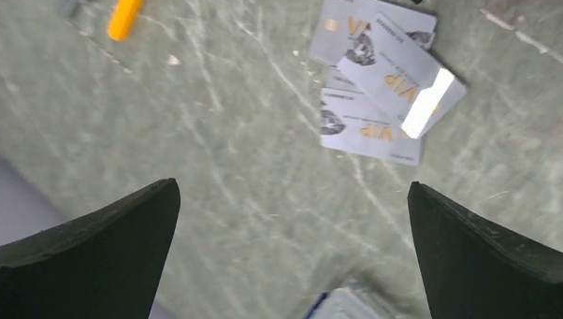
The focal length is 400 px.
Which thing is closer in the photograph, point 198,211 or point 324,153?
point 324,153

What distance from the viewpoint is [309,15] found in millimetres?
317

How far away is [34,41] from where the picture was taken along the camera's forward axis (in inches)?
19.65

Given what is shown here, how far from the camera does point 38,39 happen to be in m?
0.493

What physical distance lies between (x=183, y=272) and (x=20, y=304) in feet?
1.529

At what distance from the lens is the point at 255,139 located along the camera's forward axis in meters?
0.387

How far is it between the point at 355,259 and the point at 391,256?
0.035 m

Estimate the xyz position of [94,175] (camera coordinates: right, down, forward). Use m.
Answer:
(-0.239, 0.020, 0.535)

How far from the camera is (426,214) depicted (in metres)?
0.124

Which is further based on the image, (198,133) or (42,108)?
(42,108)

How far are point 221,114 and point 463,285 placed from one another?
0.328 m

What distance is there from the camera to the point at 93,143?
0.513 meters

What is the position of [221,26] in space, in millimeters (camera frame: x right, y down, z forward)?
(-54, -119, 361)

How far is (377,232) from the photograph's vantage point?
359mm

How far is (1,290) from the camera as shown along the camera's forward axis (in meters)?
0.068

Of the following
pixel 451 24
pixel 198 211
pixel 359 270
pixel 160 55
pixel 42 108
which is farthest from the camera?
pixel 42 108

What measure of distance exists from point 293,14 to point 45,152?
43.0 cm

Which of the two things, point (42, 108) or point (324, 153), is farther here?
point (42, 108)

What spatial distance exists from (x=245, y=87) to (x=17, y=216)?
45.0 centimetres

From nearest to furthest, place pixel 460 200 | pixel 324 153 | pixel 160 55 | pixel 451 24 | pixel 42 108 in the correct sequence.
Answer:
pixel 451 24 < pixel 460 200 < pixel 324 153 < pixel 160 55 < pixel 42 108

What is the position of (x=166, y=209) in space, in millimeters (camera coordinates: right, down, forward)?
(-39, 17, 140)

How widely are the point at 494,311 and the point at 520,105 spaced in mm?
232

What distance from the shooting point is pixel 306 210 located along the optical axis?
1.273 ft
